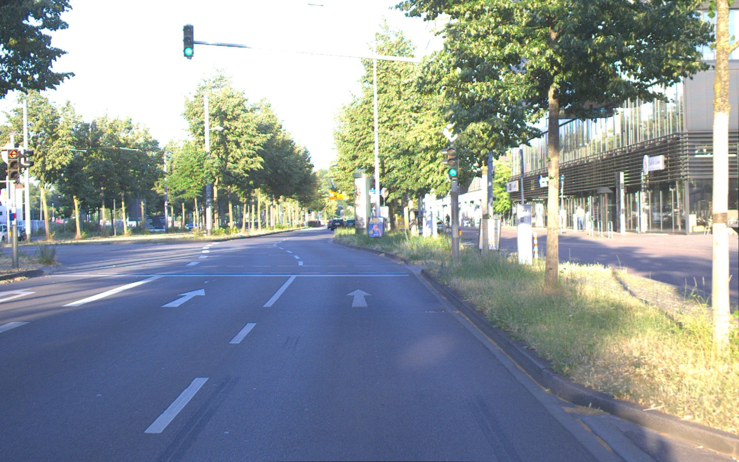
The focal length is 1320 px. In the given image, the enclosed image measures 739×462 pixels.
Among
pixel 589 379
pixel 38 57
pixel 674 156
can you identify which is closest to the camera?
pixel 589 379

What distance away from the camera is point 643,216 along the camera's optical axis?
76.7 metres

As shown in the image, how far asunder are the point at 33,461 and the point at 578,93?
51.4 feet

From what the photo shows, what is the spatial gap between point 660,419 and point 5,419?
4658 millimetres

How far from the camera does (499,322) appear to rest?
16314 millimetres

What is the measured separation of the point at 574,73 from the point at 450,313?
4.00 metres

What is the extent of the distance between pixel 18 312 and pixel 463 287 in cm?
778

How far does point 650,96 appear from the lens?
20.0 metres

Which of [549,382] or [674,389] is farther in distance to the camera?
[549,382]

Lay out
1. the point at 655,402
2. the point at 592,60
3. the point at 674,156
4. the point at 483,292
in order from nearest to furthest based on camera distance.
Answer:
1. the point at 655,402
2. the point at 592,60
3. the point at 483,292
4. the point at 674,156

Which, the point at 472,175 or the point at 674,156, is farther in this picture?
the point at 674,156

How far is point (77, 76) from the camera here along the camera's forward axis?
108ft

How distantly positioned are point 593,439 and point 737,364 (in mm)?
2668

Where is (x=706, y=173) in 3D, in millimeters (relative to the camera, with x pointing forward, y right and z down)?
(63911, 16450, -2573)

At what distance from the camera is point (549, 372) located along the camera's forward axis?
38.1 ft

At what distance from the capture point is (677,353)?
1209 centimetres

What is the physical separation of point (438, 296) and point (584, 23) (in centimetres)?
611

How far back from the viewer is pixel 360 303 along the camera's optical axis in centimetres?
2094

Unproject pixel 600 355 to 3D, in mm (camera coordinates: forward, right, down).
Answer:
(11763, 2084, 1148)

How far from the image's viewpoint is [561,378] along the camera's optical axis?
36.1ft

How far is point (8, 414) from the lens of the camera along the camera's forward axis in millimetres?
9883

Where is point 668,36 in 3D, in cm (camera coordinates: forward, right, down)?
(1989, 454, -284)

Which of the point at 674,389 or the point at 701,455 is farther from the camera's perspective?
the point at 674,389
